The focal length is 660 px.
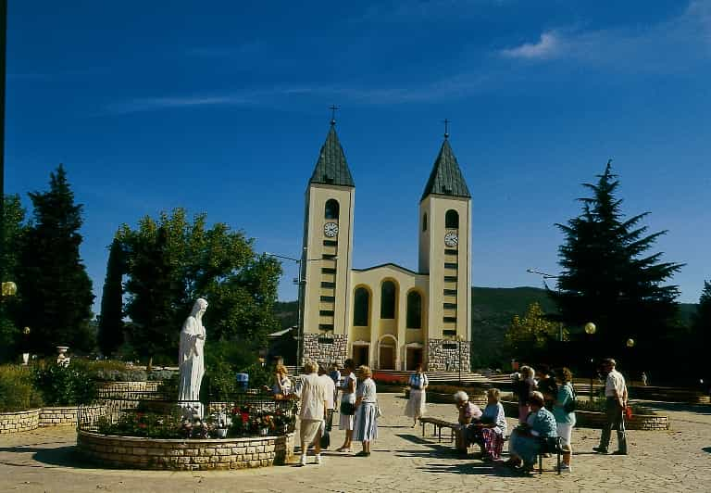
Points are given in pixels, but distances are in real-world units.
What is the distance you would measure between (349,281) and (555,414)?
46575 mm

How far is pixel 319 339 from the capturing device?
56.4 metres

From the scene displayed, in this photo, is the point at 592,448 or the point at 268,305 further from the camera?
the point at 268,305

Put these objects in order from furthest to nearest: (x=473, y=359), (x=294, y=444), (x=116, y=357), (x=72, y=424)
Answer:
(x=473, y=359)
(x=116, y=357)
(x=72, y=424)
(x=294, y=444)

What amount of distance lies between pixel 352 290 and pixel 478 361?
57.3 ft

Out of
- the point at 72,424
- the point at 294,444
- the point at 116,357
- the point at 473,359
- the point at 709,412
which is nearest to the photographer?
the point at 294,444

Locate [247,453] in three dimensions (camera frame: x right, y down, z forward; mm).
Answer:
(-1677, 3217, 10219)

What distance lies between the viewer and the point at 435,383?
39.5 m

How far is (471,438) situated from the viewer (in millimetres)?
11750

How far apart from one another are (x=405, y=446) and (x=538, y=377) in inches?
162

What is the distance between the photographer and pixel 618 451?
12.8 meters

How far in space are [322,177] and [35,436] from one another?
47.8 meters

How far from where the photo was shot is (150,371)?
3005 centimetres

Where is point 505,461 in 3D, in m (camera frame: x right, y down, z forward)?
(2.56, 3.66, 11.17)

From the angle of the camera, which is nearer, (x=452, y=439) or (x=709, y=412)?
(x=452, y=439)

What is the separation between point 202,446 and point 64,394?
8299 millimetres

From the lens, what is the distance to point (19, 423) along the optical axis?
14.1m

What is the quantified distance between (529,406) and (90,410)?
9.86m

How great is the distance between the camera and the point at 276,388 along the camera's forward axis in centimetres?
1552

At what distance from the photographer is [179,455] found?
9820 millimetres

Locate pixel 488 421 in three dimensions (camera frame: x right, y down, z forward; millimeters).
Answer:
(2378, 3124, 11766)

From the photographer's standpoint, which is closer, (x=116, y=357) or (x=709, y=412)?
(x=709, y=412)

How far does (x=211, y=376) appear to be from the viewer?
19312 millimetres
